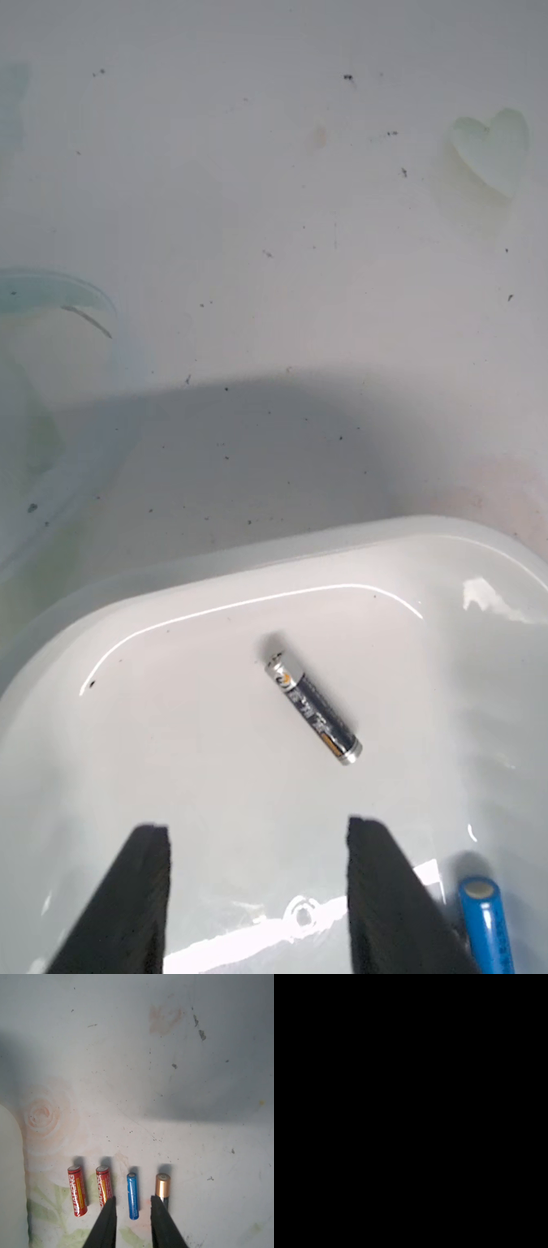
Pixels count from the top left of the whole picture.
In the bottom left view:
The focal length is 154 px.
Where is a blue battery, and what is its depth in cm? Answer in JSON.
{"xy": [132, 1188], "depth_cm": 15.3}
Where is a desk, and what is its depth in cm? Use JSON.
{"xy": [216, 1092], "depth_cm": 13.9}
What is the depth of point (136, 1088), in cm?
14.8
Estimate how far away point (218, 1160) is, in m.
0.148
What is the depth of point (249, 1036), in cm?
13.0
